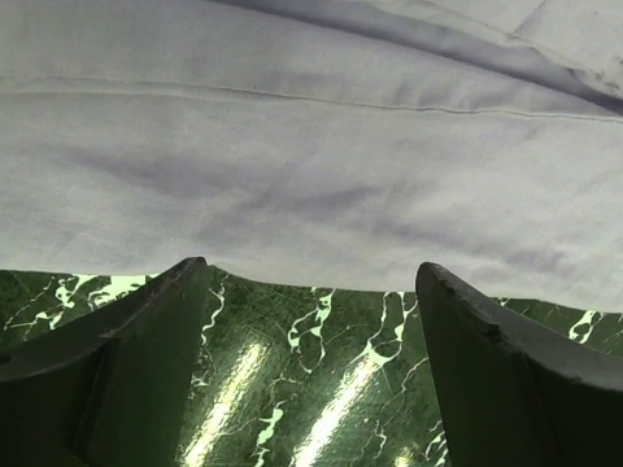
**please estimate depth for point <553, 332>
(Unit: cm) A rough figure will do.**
About 9 cm.

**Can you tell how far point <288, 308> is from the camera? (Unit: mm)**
About 244 mm.

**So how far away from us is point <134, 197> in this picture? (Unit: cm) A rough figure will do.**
About 18 cm.

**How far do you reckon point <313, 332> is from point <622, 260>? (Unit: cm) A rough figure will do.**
About 19 cm.

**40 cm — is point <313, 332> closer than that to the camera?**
Yes.

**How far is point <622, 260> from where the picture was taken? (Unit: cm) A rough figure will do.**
About 30 cm.

